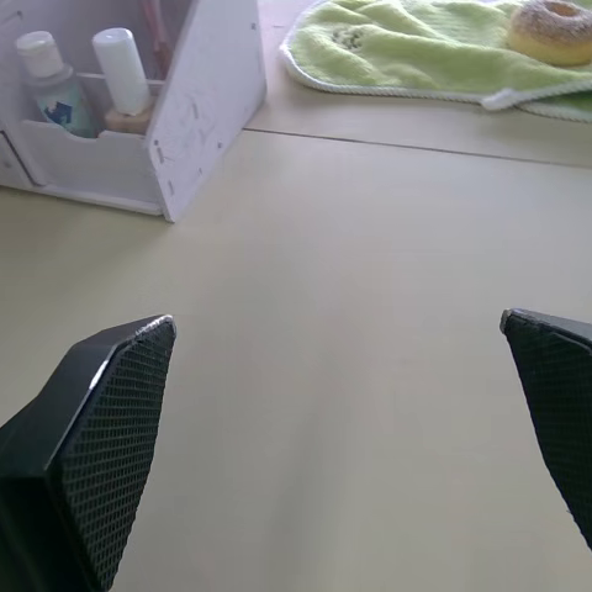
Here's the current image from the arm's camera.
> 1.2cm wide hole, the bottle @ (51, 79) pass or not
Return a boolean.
False
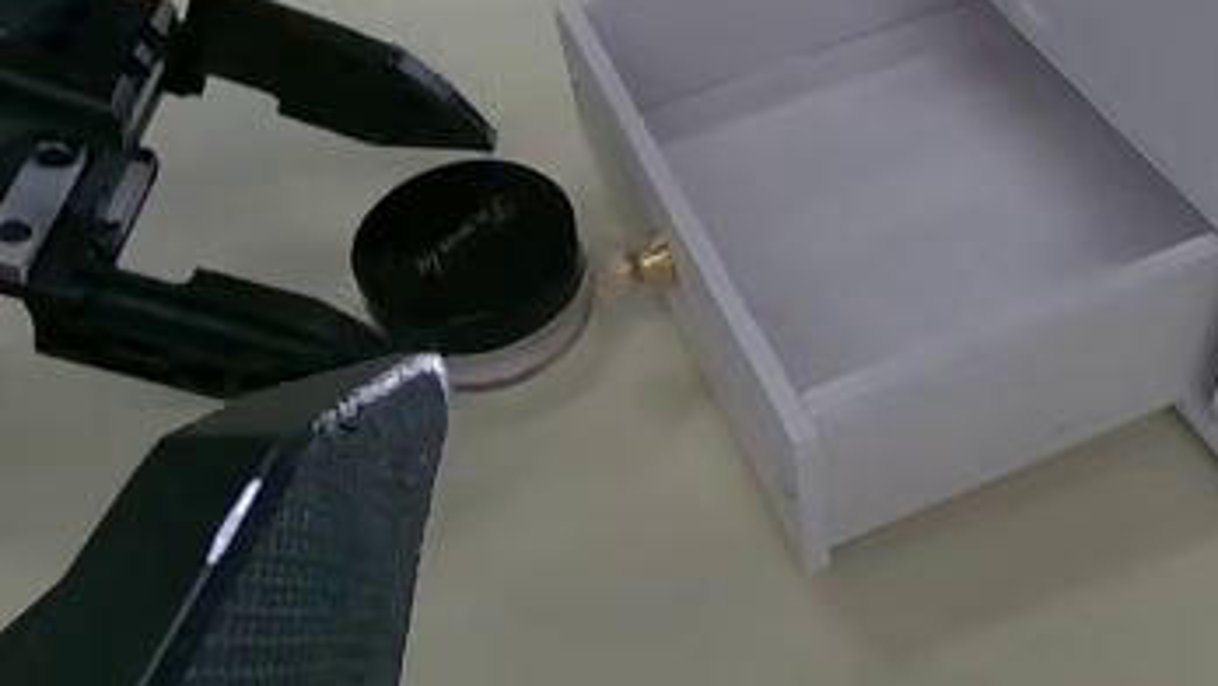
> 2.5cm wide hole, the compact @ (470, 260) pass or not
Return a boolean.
False
